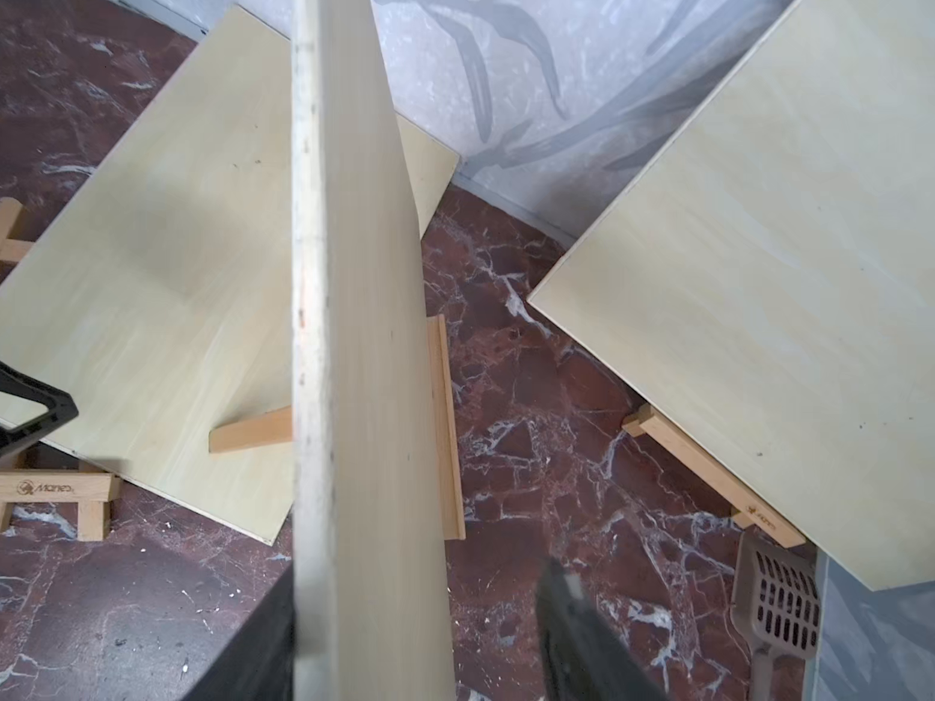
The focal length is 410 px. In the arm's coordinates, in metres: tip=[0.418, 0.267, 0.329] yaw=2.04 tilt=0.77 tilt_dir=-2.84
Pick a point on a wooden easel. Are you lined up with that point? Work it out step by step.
Wooden easel: at (12, 484)
Where the gripper would land, going straight down: (370, 496)
Offset right in the picture ~ -0.275 m
Offset up in the picture ~ 0.009 m
Picture right, in the arm's axes = (cos(yaw), sin(yaw)) = (cos(2.04), sin(2.04)) = (-0.452, 0.892)
Picture up, in the arm's axes = (-sin(yaw), cos(yaw)) = (-0.892, -0.452)
Move = offset right * picture right + offset up * picture up = -0.275 * (-0.452, 0.892) + 0.009 * (-0.892, -0.452) = (0.116, -0.249) m
Target = tip + move = (0.418, 0.267) + (0.116, -0.249) = (0.534, 0.018) m
Length of the move = sqrt(0.116**2 + (-0.249)**2) = 0.275 m
Lined up (within 0.02 m)? 0.275 >= 0.02, so no
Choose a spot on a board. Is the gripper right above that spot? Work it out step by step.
Board: at (786, 284)
Where the gripper would land, going straight down: (370, 496)
Offset right in the picture ~ 0.311 m
Offset up in the picture ~ 0.157 m
Picture right, in the arm's axes = (cos(yaw), sin(yaw)) = (cos(2.04), sin(2.04)) = (-0.452, 0.892)
Picture up, in the arm's axes = (-sin(yaw), cos(yaw)) = (-0.892, -0.452)
Move = offset right * picture right + offset up * picture up = 0.311 * (-0.452, 0.892) + 0.157 * (-0.892, -0.452) = (-0.281, 0.206) m
Target = tip + move = (0.418, 0.267) + (-0.281, 0.206) = (0.137, 0.473) m
Length of the move = sqrt((-0.281)**2 + 0.206**2) = 0.348 m
Lined up (within 0.02 m)? 0.348 >= 0.02, so no
